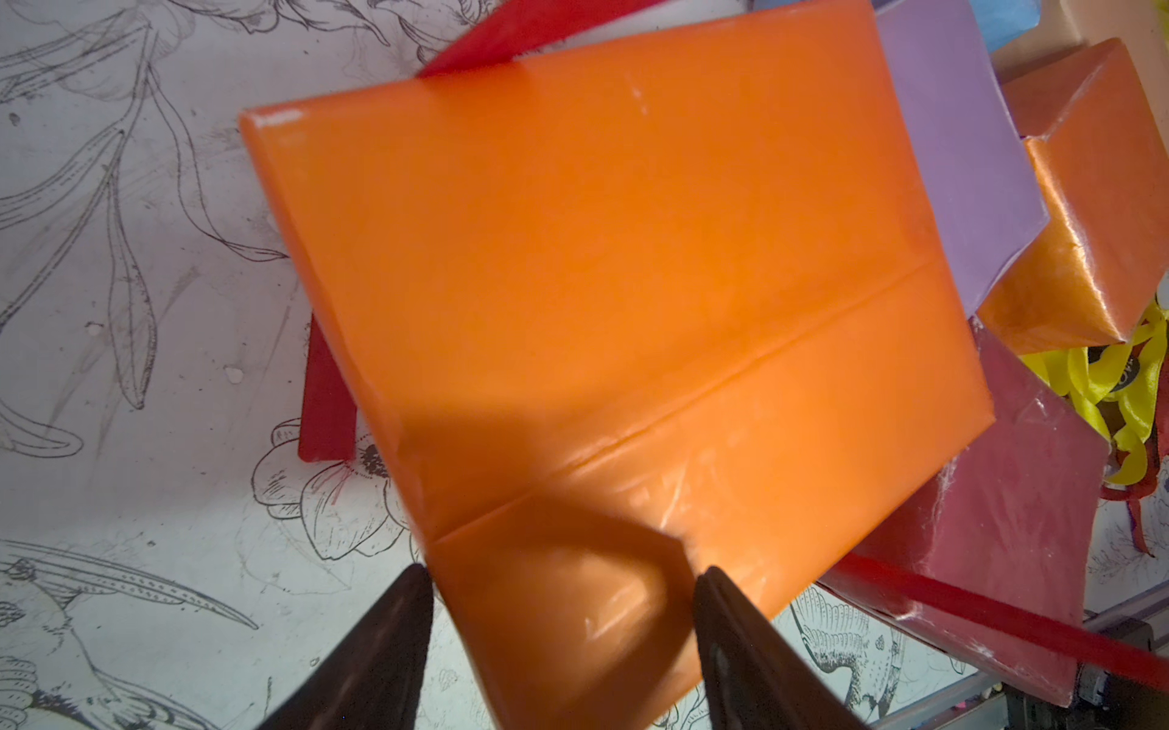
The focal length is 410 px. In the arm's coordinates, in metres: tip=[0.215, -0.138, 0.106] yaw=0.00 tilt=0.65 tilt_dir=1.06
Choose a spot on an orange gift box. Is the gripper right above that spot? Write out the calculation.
Orange gift box: pixel (614, 247)
Spot straight below the gripper: (564, 589)
Gap right in the picture ≈ 0.007 m
Gap up in the picture ≈ 0.072 m
Picture right, in the arm's axes = (cos(yaw), sin(yaw)) = (cos(0.00), sin(0.00)) = (1.000, 0.000)
Picture up, in the arm's axes = (-sin(yaw), cos(yaw)) = (0.000, 1.000)
Move = gap right × picture right + gap up × picture up = 0.007 × (1.000, 0.000) + 0.072 × (0.000, 1.000) = (0.007, 0.072) m
New position = tip + move = (0.215, -0.138) + (0.007, 0.072) = (0.222, -0.066) m
Length of the move = √(0.007² + 0.072²) = 0.072 m
Lined up (within 0.02 m)? 0.072 ≥ 0.02, so no
